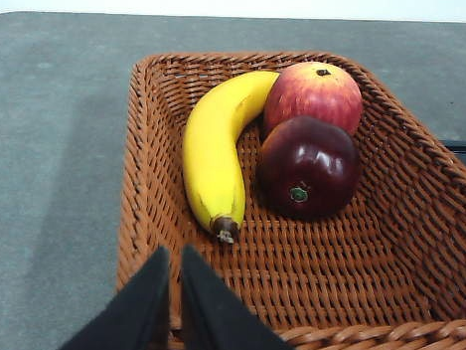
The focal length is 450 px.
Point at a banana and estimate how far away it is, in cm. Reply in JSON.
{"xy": [216, 151], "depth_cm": 29.0}
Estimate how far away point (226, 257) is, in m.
0.268
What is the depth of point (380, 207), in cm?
29.8
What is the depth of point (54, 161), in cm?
36.1
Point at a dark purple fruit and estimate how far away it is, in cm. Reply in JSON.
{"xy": [309, 167], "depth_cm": 26.9}
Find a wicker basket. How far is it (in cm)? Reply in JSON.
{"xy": [148, 210], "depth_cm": 22.5}
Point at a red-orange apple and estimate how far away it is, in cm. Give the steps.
Position in the image: (313, 95)
Edges: (268, 96), (362, 99)
Size in pixels = sqrt((362 - 268)**2 + (99 - 96)**2) = 94 px
Physical size ~ 6.6 cm
Distance = focal length * physical size / size in pixels = 450 * 6.6 / 94 = 31.6 cm
